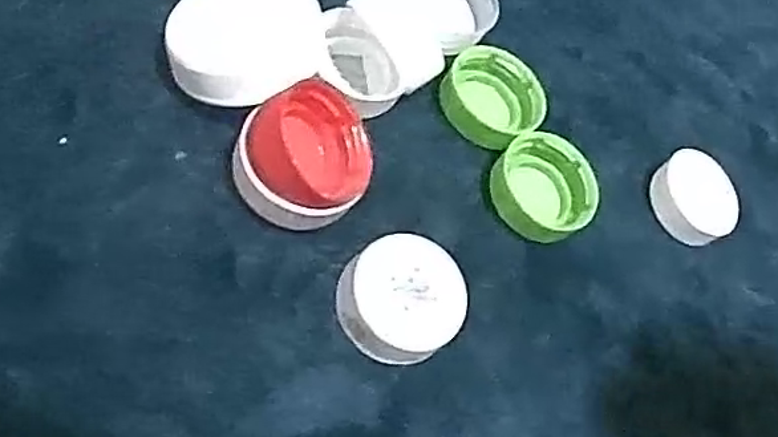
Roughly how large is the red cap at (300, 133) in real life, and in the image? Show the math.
Physical size ≈ 3.1 cm
Edges: (280, 93), (337, 207)
Size in pixels = √((337 − 280)² + (207 − 93)²) = 127 px
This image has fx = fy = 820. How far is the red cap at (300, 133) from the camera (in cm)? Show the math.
Depth = focal length × physical size / size in pixels = 820 × 3.1 / 127 = 20.0 cm
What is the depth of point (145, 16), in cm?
21.3
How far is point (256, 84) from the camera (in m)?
0.20
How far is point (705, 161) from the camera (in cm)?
25.5
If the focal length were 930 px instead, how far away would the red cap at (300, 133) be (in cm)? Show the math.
Depth = focal length × physical size / size in pixels = 930 × 3.1 / 127 = 22.7 cm
